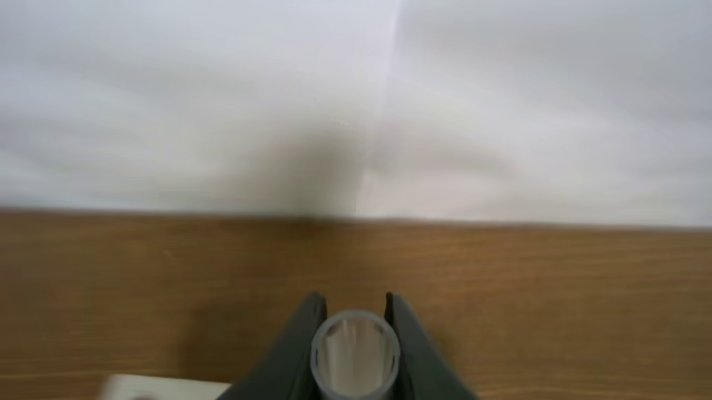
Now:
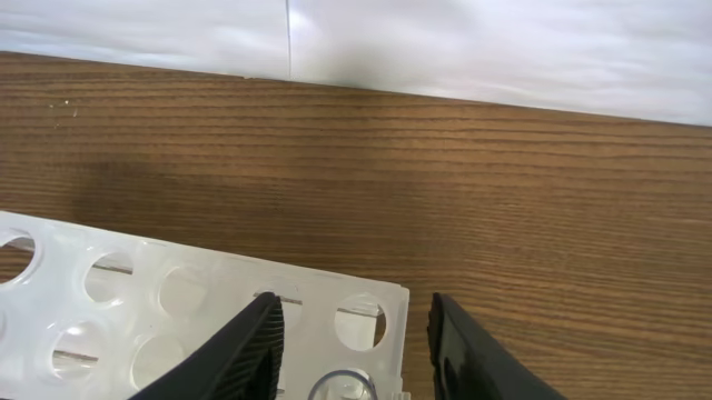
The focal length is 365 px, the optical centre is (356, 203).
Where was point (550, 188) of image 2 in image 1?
[593, 297]
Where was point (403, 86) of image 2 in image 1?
[449, 216]
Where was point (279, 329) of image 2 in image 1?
on the gripper
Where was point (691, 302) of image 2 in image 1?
out of view
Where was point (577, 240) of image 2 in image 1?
[632, 345]
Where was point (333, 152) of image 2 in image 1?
[400, 280]
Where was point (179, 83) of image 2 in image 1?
[260, 228]
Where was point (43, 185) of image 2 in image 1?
[150, 332]
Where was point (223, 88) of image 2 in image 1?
[297, 229]
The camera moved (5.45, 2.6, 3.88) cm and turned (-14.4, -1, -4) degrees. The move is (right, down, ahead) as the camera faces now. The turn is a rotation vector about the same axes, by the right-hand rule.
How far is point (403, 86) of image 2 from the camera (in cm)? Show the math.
Match in image 1: (449, 216)
Lens distortion: small
Without the rotation = (449, 216) rotated by (14.4, 1, 4) degrees = (460, 130)
Parallax in x = 460 - 403 = 57 px
Pixels from centre = 460 - 356 = 104 px
Depth = (focal length · move right - pixels from centre · move ahead) / parallax = (365 · 5.45 - 104 · 3.88) / 57 = (1989.25 - 403.52) / 57 = 1585.73 / 57 = 27.8 cm
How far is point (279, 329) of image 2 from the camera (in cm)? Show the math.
Match in image 1: it moves with the camera, so can't triangulate
Depth by eye ≈ 9.8 cm
